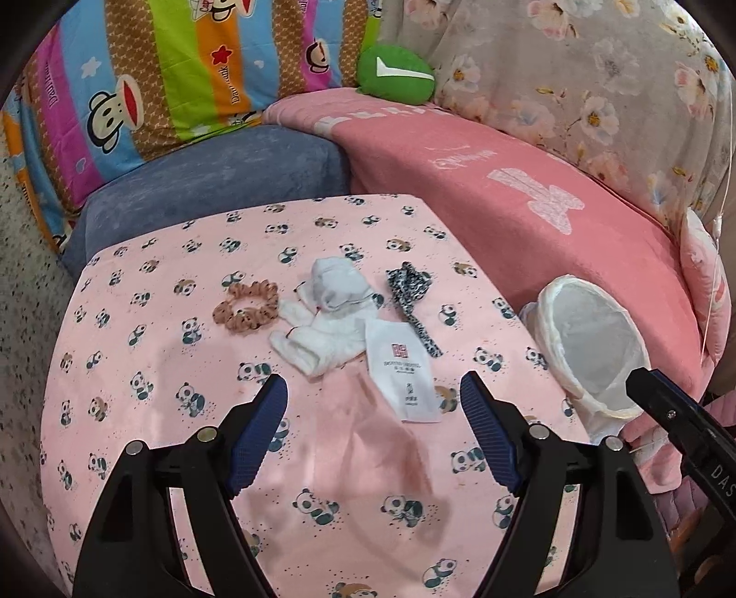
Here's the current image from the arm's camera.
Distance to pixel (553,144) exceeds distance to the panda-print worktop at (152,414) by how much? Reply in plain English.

Depth difference is 58.9 cm.

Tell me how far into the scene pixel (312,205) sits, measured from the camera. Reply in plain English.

That's 44.4 cm.

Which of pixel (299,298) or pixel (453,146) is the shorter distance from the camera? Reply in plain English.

Pixel (299,298) is in front.

